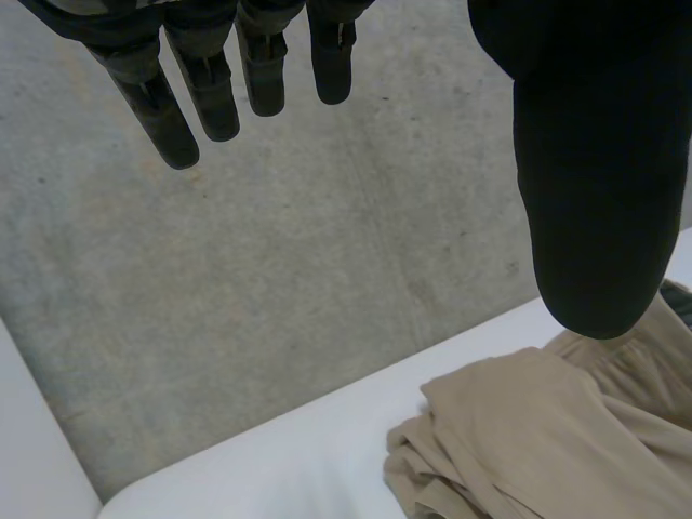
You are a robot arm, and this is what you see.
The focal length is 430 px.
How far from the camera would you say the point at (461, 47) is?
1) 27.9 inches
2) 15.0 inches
1
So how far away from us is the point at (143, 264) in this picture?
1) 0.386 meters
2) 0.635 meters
2
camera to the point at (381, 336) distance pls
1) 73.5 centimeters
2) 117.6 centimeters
1
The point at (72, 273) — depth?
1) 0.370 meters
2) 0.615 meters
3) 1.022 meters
2
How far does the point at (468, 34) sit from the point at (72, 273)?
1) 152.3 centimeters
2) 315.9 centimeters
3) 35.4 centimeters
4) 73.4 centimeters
4
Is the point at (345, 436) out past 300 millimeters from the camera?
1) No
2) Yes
2
